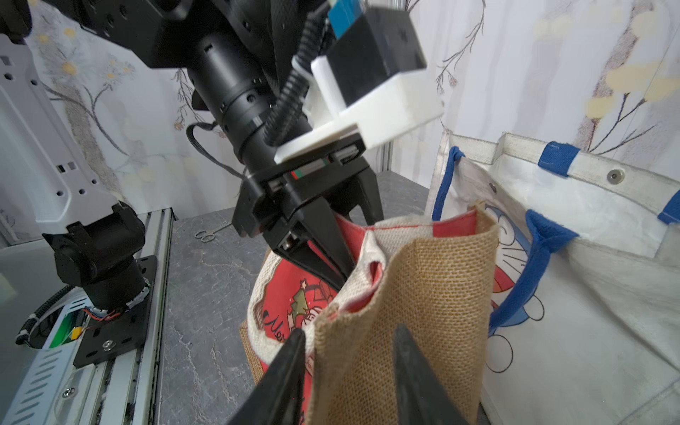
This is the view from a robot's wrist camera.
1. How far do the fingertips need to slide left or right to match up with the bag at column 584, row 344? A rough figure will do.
Right by 186 millimeters.
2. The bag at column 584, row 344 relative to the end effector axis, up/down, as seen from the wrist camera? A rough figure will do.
Down by 86 millimeters.
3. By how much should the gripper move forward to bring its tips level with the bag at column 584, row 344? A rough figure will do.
61 millimeters.
